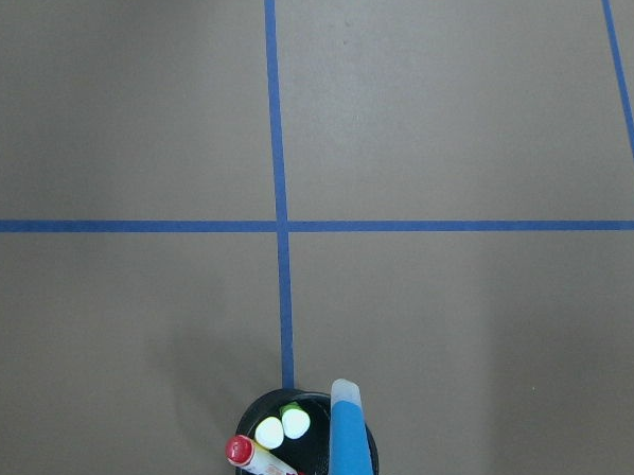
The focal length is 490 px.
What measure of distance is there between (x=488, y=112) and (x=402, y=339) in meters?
0.275

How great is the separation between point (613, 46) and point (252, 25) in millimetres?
442

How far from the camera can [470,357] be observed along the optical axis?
469 mm

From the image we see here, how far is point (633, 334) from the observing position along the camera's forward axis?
50.2cm

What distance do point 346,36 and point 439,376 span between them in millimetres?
377

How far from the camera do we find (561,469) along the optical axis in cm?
45.2

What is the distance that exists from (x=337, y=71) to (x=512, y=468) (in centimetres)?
43.1

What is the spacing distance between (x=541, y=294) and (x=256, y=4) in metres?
0.435

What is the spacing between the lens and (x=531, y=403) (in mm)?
465

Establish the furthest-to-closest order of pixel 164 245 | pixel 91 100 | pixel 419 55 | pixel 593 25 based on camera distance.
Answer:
pixel 593 25 → pixel 419 55 → pixel 91 100 → pixel 164 245

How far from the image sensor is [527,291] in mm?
497

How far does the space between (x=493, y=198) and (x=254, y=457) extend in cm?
36.3

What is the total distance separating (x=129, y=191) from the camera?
464 mm

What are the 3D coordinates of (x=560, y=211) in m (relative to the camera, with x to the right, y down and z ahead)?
(0.261, -0.028, 0.529)

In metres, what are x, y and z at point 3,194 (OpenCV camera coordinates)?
(-0.288, -0.039, 0.444)

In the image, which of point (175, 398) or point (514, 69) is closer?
point (175, 398)

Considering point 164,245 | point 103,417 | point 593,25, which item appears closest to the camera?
point 103,417

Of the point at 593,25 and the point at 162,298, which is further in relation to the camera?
the point at 593,25

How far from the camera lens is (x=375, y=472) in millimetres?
396

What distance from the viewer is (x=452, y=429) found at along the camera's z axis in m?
0.447

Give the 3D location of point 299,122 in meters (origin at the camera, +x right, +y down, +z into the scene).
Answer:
(-0.018, -0.120, 0.512)

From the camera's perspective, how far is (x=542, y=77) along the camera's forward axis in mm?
577

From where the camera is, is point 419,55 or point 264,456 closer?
point 264,456
